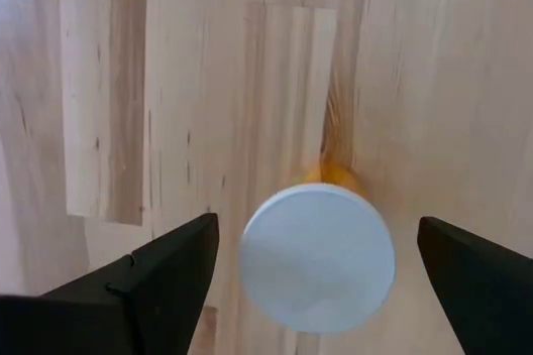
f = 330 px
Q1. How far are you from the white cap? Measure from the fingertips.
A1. ~18 mm

